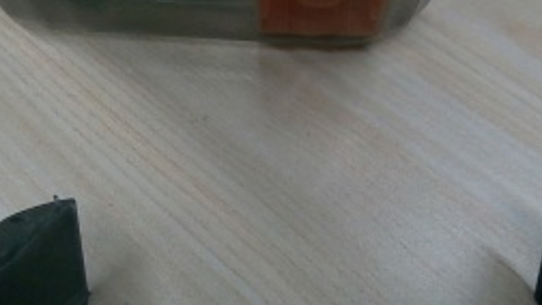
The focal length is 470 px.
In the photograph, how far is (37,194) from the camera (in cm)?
10.8

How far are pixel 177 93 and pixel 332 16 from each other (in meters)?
0.044

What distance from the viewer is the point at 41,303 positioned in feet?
0.230

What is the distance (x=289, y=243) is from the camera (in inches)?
4.03

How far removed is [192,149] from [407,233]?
5.4cm

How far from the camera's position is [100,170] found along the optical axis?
0.366 ft

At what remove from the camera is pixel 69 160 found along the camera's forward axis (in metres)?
0.113

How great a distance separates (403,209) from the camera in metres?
0.107

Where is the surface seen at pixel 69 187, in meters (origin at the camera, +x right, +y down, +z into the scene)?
(-0.047, 0.008, 0.109)

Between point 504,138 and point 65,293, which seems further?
point 504,138

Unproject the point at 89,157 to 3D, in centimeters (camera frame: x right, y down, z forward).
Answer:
(-4.4, 0.1, 11.3)

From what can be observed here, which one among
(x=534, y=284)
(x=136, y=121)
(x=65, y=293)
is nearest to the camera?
(x=65, y=293)

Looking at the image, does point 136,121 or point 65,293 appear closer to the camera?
point 65,293

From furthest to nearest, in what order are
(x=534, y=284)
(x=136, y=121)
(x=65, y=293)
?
1. (x=136, y=121)
2. (x=534, y=284)
3. (x=65, y=293)

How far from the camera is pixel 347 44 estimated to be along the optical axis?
5.17 inches

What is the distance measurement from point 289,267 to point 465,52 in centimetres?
7.8

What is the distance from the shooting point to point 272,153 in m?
0.114

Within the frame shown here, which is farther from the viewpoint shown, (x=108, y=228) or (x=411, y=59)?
(x=411, y=59)

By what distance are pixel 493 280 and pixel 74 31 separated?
0.126 metres

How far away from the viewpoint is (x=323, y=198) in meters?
0.108

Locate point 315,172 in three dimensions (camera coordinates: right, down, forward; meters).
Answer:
(0.010, 0.005, 0.111)

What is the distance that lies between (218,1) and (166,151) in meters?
0.041

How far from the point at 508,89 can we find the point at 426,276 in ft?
0.189
